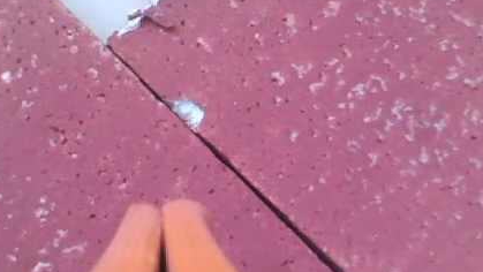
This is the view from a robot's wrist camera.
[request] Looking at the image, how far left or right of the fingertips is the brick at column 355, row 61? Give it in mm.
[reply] right: 70 mm
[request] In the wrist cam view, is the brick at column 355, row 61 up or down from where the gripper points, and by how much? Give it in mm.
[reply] up: 11 mm
